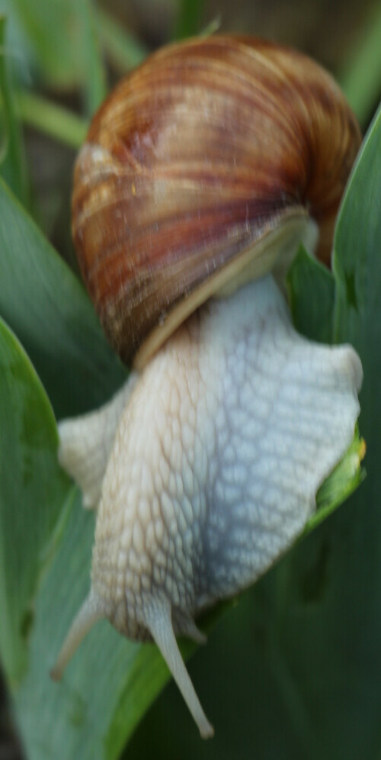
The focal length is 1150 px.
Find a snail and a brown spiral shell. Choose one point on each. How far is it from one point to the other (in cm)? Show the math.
Snail: at (207, 330), depth ≈ 14.0 cm
Brown spiral shell: at (203, 178), depth ≈ 12.9 cm
Difference across the image ≈ 1.7 cm
Depth difference = 14.0 − 12.9 = 1.1 cm
Straight-line distance = √(difference across the image² + depth difference²) = √(1.7² + 1.1²) = 2.0 cm
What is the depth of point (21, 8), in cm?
20.4
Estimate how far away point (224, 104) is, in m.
0.131
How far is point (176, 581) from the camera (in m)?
0.128
